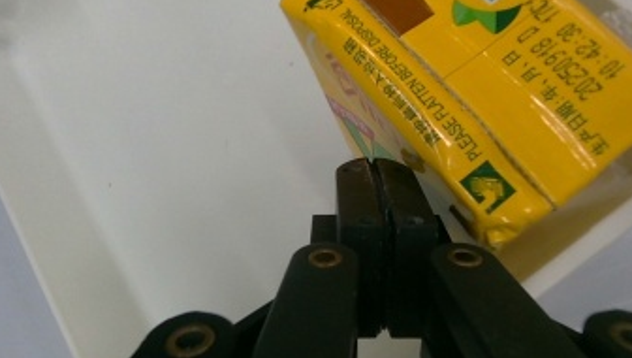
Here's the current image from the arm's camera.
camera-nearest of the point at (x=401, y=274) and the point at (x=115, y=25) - the point at (x=401, y=274)
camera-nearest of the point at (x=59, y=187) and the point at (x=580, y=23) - the point at (x=580, y=23)
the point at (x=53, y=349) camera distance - 20.1cm
